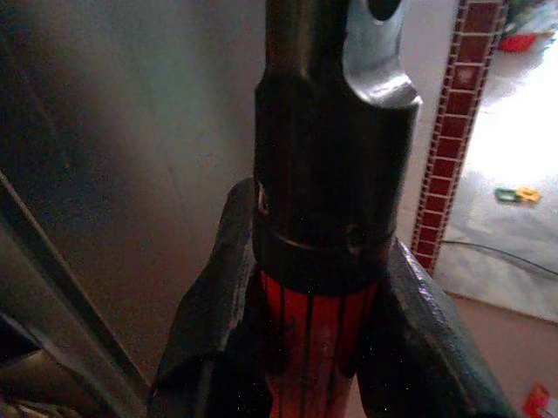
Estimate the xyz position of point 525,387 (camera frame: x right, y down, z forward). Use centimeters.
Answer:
(50.3, 37.1, 73.2)

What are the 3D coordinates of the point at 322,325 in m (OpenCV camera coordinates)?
(0.007, 0.021, 0.062)

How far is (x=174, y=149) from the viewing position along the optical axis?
433 mm

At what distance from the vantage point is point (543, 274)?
93.8cm

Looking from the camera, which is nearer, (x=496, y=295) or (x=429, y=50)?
(x=429, y=50)

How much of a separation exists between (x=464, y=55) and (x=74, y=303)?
2.202ft

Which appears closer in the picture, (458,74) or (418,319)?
(418,319)

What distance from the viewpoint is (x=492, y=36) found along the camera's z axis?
562 millimetres

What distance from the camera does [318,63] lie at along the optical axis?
6.2 centimetres

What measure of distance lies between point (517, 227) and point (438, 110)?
2.092 ft

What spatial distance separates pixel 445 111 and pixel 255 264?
0.699m

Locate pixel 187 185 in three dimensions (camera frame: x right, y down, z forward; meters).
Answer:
(-0.123, -0.030, 0.466)

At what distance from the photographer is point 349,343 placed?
0.067 m

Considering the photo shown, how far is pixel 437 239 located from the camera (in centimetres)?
83.0

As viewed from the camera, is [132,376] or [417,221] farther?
[417,221]

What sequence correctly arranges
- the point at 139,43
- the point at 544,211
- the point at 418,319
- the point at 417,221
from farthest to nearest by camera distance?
the point at 544,211
the point at 417,221
the point at 139,43
the point at 418,319

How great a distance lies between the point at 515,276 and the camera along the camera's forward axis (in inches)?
37.03

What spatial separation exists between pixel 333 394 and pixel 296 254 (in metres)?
0.038

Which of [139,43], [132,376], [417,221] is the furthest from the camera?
[417,221]

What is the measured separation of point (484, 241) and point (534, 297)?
203 millimetres

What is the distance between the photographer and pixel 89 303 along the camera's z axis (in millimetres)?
377

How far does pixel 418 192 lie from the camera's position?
31.05 inches

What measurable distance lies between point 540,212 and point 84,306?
127.2 centimetres
